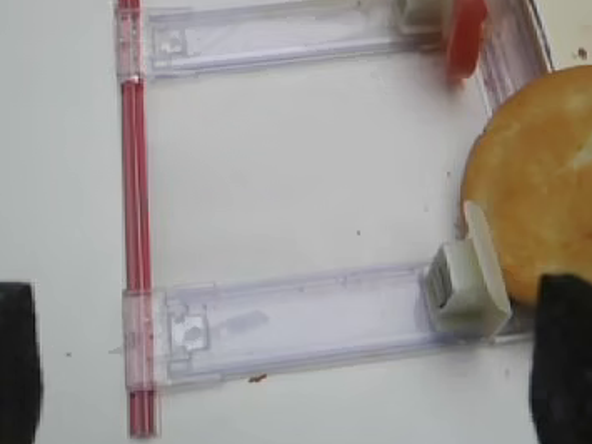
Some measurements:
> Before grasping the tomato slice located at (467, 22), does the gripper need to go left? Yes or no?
no
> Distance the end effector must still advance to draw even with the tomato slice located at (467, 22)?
approximately 223 millimeters
